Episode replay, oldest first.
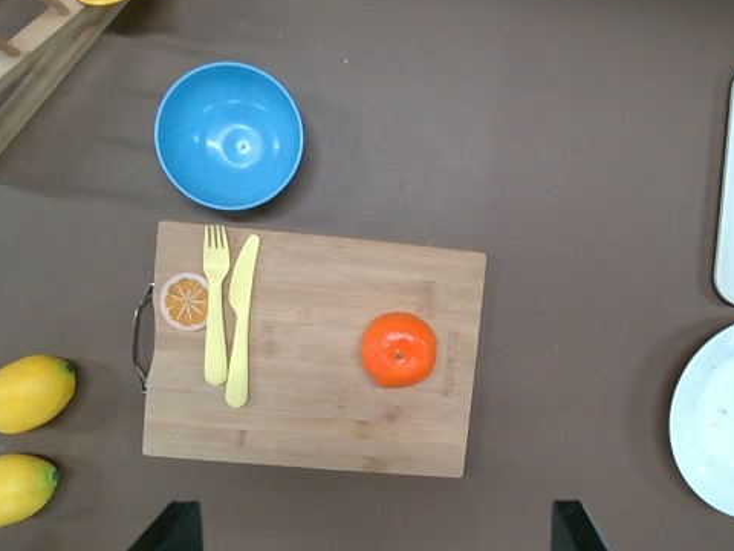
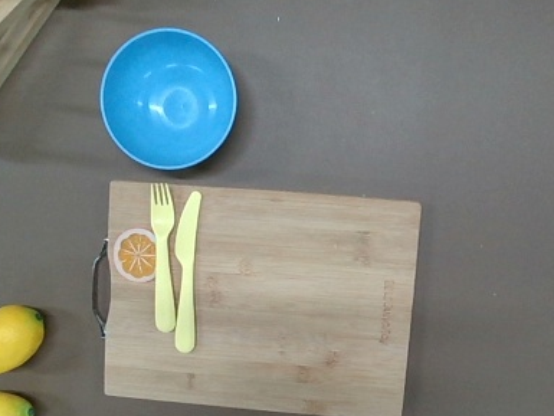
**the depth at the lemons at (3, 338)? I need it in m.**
0.58

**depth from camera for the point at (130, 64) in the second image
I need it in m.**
0.57

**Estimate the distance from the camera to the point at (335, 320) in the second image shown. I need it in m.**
0.58

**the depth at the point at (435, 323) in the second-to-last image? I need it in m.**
0.60

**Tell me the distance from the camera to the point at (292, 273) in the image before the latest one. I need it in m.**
0.60

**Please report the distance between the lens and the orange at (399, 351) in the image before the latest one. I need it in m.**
0.55

